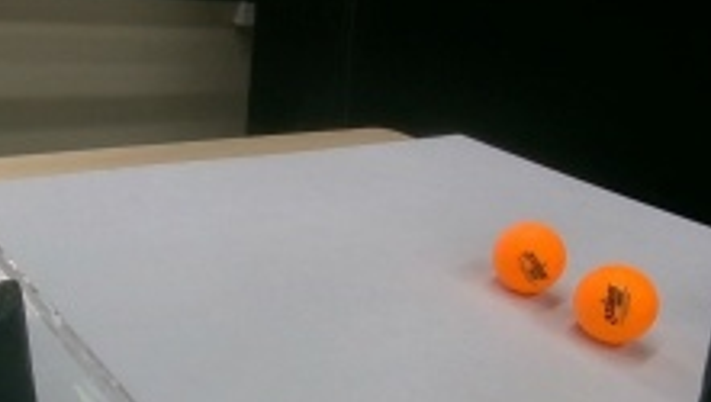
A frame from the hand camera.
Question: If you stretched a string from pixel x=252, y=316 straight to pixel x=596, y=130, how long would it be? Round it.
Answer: 0.87 m

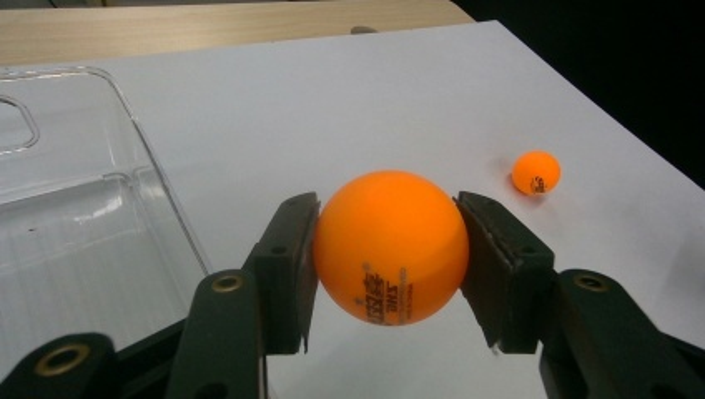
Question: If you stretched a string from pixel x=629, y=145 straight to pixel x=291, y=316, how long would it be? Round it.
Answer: 0.54 m

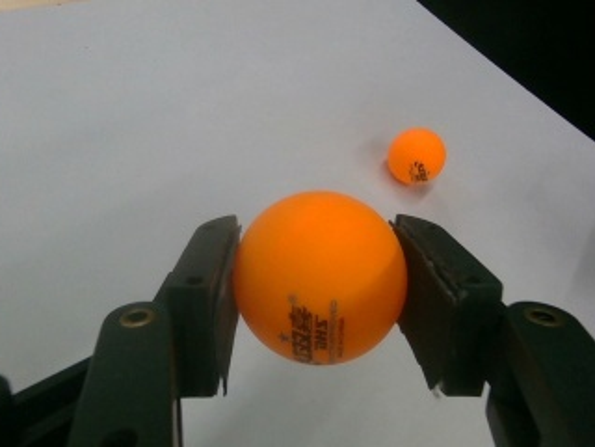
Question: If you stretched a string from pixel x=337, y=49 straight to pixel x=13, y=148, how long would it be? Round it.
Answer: 0.28 m

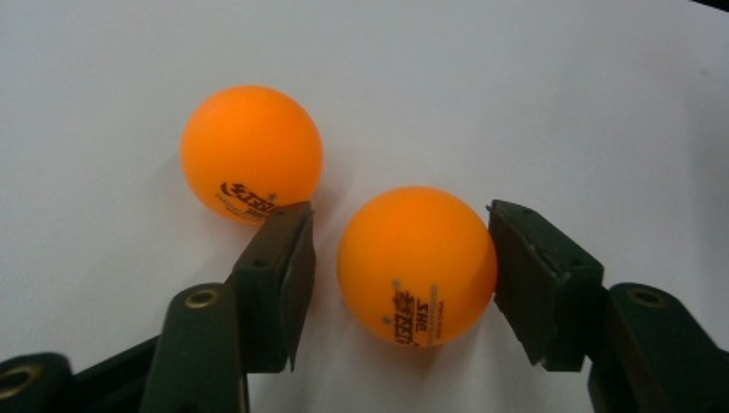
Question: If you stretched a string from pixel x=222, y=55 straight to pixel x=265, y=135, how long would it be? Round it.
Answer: 0.09 m

